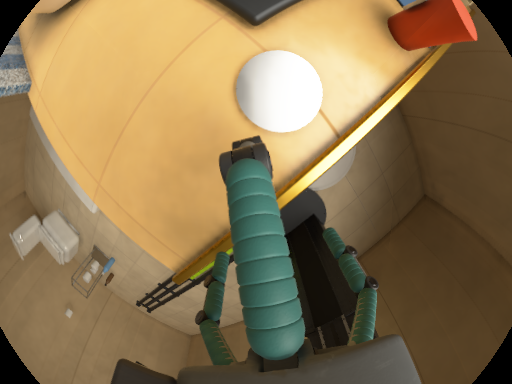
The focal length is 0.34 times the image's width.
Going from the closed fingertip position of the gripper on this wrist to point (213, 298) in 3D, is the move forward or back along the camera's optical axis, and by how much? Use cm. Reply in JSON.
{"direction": "back", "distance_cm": 4.2}

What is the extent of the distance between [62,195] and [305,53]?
2509 millimetres

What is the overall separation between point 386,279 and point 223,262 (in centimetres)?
169.4

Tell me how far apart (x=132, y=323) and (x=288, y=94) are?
3344mm

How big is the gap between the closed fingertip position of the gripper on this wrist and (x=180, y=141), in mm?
128

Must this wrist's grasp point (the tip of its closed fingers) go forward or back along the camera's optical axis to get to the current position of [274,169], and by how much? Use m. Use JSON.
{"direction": "forward", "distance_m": 0.020}

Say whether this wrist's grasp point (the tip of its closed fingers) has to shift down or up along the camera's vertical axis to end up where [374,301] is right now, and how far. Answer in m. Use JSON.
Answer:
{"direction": "down", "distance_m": 0.051}

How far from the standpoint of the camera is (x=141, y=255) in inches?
56.11

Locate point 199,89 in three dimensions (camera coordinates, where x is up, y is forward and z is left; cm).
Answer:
(10.7, 15.4, 5.9)

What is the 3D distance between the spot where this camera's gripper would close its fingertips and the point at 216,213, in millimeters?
75

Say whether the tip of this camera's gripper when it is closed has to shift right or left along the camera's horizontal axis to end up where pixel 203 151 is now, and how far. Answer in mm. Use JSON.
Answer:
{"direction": "left", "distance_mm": 71}

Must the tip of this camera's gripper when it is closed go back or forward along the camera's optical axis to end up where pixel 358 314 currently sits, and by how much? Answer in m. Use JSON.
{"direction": "back", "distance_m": 0.091}

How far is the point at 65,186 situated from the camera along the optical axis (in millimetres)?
1077

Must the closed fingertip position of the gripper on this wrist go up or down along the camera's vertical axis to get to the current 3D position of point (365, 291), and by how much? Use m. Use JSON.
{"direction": "down", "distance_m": 0.048}

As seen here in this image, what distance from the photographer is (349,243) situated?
4.702 feet

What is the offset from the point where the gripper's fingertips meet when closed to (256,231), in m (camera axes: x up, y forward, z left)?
(0.018, -0.130, 0.013)

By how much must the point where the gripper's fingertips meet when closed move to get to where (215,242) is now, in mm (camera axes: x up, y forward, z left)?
(-43, 60, 70)

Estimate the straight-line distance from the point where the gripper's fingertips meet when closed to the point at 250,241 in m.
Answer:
0.132

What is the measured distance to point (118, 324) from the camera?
149.7cm

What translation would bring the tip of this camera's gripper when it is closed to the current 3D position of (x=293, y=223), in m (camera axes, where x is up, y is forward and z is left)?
(-0.158, 0.828, -0.208)
